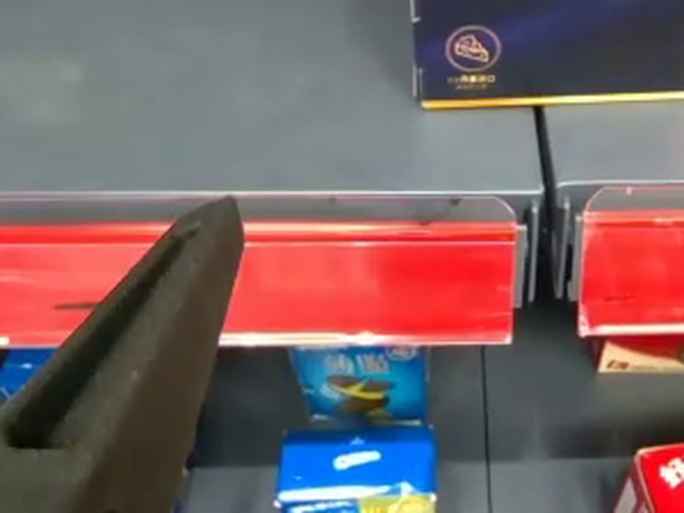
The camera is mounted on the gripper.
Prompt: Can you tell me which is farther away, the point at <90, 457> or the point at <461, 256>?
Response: The point at <461, 256>.

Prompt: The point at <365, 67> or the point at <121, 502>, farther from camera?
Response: The point at <365, 67>.

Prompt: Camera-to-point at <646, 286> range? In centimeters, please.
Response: 20.9cm.

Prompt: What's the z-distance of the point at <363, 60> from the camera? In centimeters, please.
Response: 26.1cm.

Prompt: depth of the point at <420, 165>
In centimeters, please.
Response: 22.5cm.

